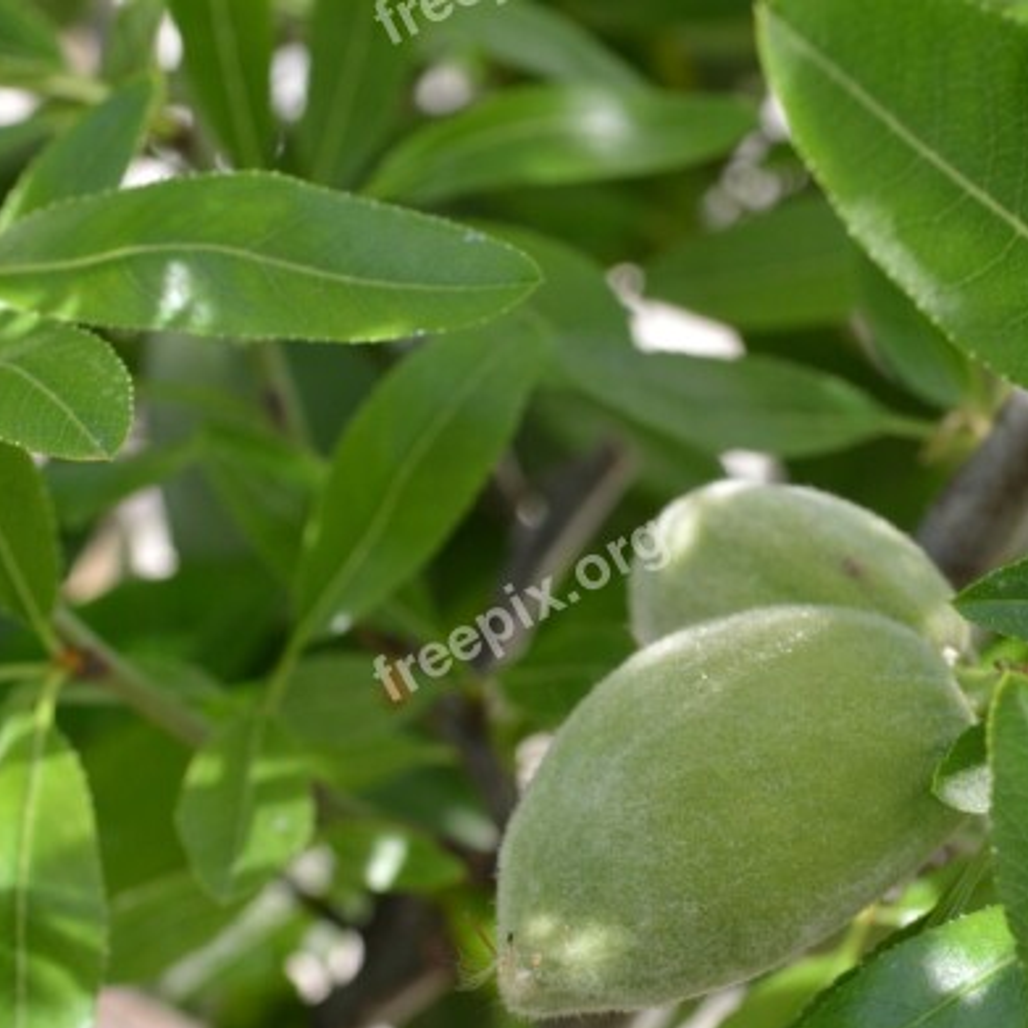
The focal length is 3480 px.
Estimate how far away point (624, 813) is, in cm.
25.6
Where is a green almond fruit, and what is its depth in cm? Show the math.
Position in the image: (724, 808)
Endpoints: (503, 971), (939, 655)
Span in pixels = sqrt((939 - 503)^2 + (971 - 655)^2) = 538 px
True span ≈ 4.0 cm
Depth = focal length * true span / span in pixels = 3480 * 4.0 / 538 = 25.9 cm
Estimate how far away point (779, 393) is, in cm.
37.6
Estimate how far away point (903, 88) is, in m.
0.229
